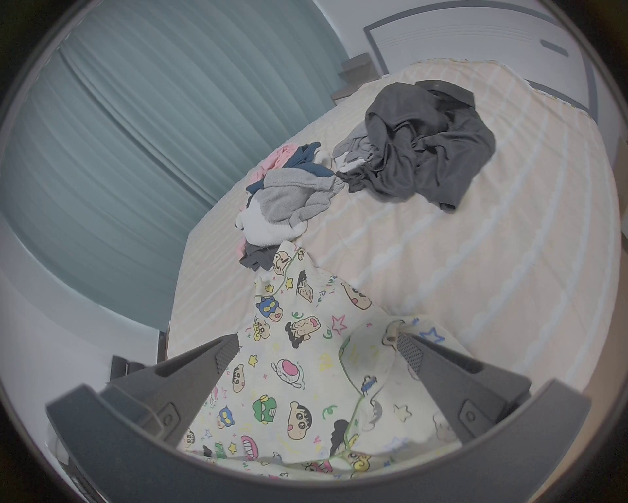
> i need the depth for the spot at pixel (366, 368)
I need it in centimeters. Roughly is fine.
14 centimeters
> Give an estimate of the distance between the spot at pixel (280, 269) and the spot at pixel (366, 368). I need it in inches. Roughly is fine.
9 inches
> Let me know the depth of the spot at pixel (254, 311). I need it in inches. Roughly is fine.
13 inches
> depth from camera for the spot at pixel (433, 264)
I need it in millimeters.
202 millimeters
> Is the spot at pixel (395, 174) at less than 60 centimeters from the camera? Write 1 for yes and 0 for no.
1
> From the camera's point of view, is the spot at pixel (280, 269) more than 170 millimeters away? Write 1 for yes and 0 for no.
1
